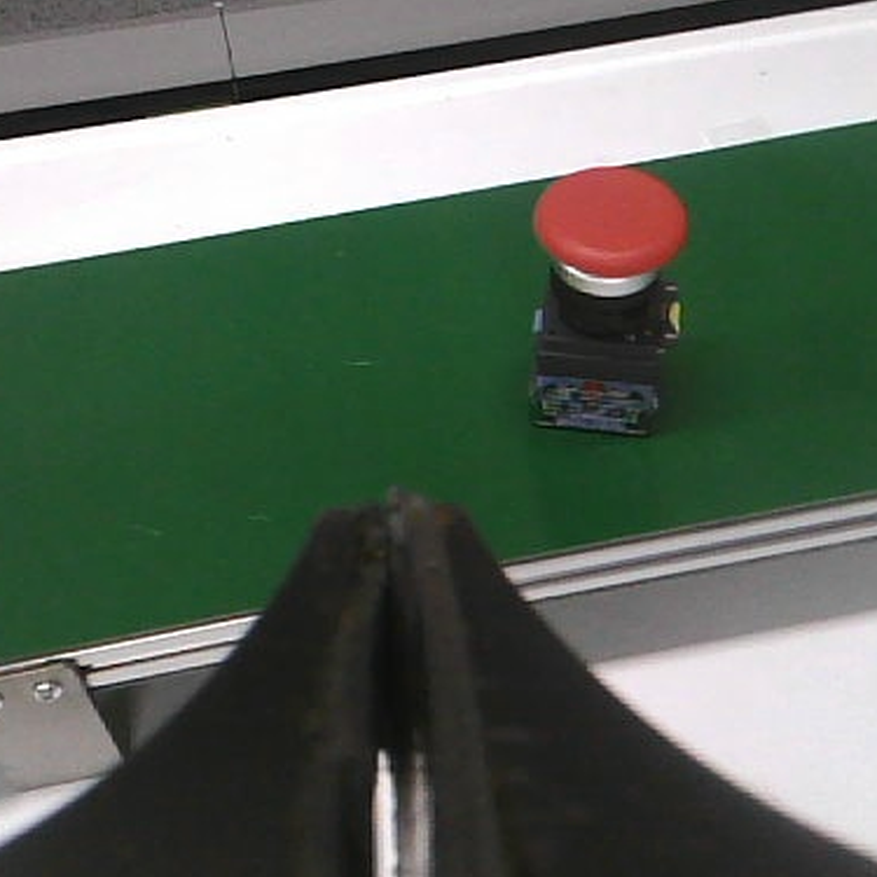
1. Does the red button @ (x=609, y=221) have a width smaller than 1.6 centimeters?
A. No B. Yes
A
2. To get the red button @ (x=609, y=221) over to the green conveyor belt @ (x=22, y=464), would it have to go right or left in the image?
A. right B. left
B
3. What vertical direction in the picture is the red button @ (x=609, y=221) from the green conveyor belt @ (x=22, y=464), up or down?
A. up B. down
A
